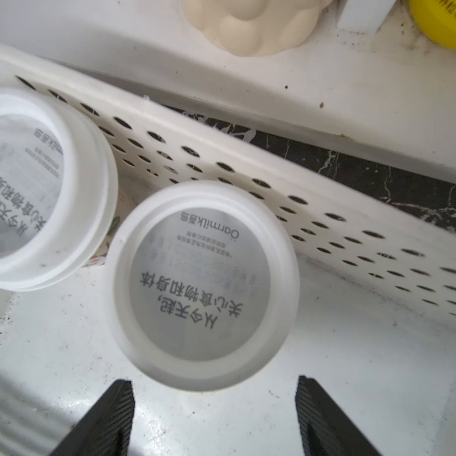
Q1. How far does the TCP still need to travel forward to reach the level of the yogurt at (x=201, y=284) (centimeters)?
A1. 1.5 centimeters.

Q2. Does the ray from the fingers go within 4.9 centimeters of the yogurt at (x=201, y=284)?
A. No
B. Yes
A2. B. Yes

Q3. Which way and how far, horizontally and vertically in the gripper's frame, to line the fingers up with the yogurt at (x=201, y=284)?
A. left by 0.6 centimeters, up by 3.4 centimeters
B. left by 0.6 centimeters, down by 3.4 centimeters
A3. A. left by 0.6 centimeters, up by 3.4 centimeters

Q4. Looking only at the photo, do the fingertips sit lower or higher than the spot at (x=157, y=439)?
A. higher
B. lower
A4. A. higher

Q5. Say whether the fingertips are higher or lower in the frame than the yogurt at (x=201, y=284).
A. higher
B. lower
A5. B. lower

